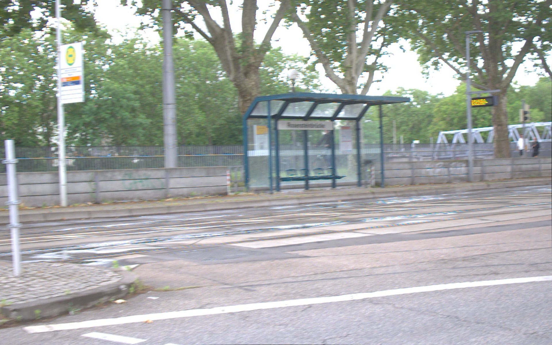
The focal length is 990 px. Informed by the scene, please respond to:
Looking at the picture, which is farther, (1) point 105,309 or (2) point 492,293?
(2) point 492,293

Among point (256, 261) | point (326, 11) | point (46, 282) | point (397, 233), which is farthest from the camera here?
point (326, 11)

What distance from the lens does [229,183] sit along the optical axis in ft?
83.7

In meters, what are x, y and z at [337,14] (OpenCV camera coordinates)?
(2.63, -6.32, 40.52)

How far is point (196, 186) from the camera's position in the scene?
24706 millimetres

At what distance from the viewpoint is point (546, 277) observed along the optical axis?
10.1m

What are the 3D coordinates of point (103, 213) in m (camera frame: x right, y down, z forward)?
(-3.30, 0.85, 19.09)

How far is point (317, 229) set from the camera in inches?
577

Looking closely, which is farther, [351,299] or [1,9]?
[1,9]

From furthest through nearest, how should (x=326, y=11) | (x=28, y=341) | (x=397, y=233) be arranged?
(x=326, y=11)
(x=397, y=233)
(x=28, y=341)

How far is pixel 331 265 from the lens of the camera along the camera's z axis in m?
10.8

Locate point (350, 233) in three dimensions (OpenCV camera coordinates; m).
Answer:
(1.08, 0.90, 13.97)

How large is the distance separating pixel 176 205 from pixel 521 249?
9.62 meters

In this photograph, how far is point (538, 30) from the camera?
140ft

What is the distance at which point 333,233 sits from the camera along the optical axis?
1393 centimetres

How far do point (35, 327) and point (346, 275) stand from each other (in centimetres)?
369

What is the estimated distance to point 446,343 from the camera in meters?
7.07

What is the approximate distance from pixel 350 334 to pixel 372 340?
0.77 ft

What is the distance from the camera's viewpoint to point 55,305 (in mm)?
7833

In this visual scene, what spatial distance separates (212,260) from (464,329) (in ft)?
13.3

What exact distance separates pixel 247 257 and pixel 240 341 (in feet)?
14.3

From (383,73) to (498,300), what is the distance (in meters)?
30.4

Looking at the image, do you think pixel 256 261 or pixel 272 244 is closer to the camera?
pixel 256 261
